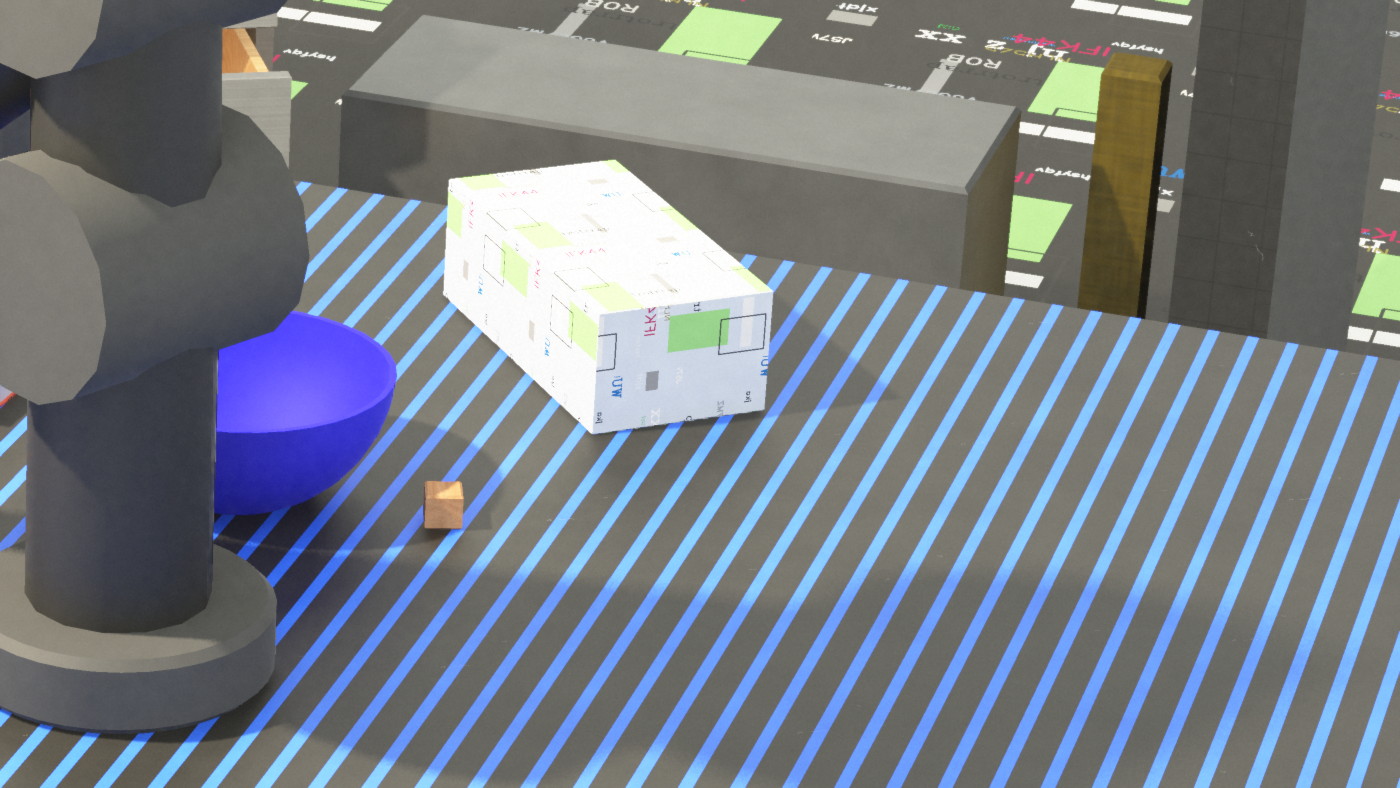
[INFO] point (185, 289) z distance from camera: 2.12 metres.
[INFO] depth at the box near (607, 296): 2.48 metres.
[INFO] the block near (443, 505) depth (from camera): 2.38 metres.
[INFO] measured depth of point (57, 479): 2.17 metres.
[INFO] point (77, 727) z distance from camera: 2.18 metres.
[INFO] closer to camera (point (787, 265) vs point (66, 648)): Point (66, 648).
